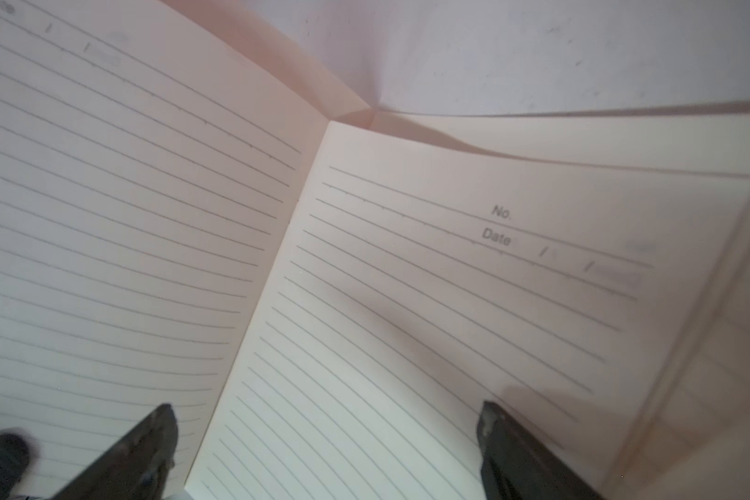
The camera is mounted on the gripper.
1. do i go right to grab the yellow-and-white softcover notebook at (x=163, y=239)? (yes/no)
no
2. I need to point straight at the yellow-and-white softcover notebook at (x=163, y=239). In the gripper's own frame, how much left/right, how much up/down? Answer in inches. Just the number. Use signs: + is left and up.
[+3.1, +1.0]
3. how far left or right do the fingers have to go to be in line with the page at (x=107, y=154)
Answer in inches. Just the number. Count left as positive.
+3.6
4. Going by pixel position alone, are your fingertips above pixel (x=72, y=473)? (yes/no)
yes
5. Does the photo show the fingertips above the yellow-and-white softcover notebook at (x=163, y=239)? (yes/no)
no
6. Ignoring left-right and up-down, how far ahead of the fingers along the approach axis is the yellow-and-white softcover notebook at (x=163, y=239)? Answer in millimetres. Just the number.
66
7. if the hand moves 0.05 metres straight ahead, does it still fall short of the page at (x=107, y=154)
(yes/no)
yes
